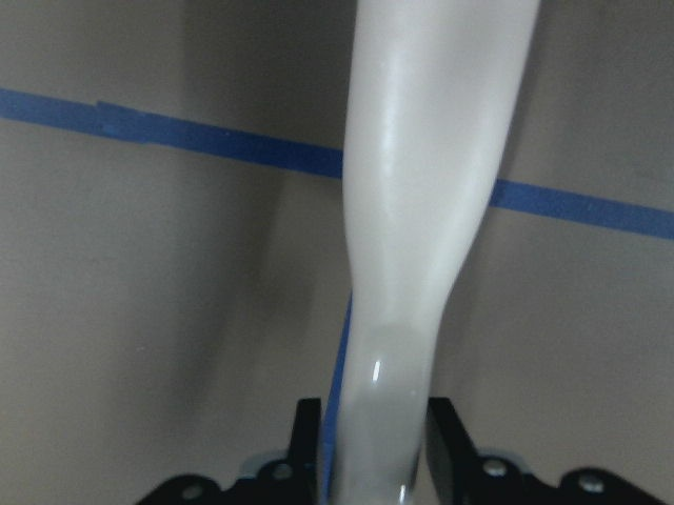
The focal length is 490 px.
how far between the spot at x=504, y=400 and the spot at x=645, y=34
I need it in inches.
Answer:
around 5.5 inches
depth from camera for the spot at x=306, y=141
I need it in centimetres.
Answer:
around 16.4 centimetres
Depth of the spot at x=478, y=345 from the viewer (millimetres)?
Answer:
around 191 millimetres
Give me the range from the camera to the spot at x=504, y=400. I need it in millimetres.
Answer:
around 199 millimetres
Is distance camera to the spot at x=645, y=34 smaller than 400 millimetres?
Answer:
yes
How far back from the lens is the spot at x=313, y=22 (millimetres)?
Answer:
around 152 millimetres
